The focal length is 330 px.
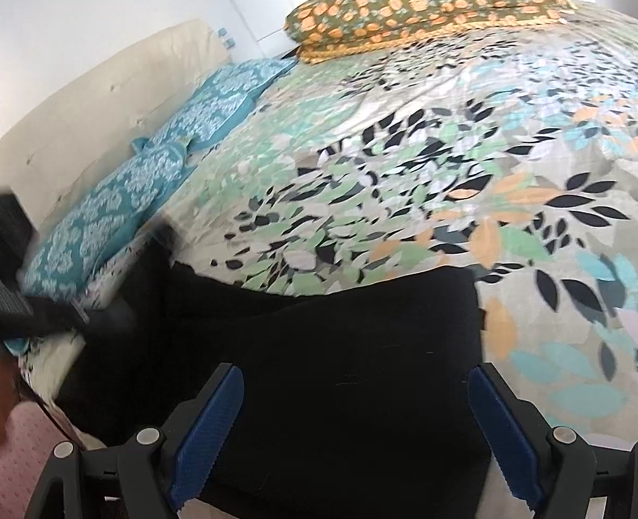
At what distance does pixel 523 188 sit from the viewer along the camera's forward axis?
10.56 inches

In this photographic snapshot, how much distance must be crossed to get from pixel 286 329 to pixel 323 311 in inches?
1.37

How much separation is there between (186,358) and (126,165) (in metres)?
0.850

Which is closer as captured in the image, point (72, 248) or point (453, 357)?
point (453, 357)

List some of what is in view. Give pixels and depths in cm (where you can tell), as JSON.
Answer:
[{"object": "black pants", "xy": [349, 371], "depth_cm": 21.0}, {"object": "floral bedspread", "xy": [536, 167], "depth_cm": 27.7}, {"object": "cream headboard", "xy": [81, 114]}]

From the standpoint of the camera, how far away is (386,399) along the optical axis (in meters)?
0.183

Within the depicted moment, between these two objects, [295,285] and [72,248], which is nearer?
[295,285]

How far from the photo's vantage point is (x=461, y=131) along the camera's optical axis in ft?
1.265

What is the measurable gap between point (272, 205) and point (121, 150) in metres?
0.926

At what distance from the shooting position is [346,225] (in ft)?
1.180

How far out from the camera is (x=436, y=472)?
0.455ft

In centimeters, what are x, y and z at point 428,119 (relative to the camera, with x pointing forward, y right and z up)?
(44.7, 16.0, 21.3)

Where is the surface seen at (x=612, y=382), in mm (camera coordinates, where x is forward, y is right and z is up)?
(120, 164, -68)

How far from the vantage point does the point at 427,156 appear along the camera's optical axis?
38.4cm

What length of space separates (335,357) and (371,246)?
125mm

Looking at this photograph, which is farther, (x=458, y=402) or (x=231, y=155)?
(x=231, y=155)

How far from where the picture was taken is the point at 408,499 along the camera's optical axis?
0.133 meters

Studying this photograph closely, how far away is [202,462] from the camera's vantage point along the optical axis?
0.243 feet
